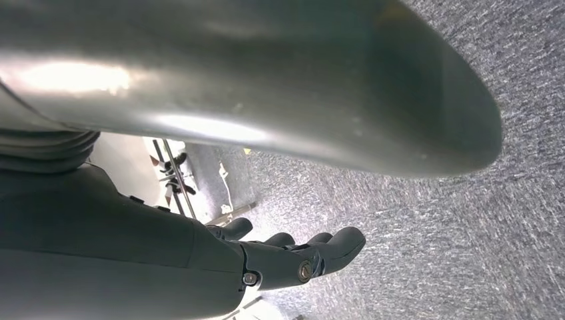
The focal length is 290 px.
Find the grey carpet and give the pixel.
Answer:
(466,233)

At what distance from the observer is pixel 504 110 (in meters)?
0.54
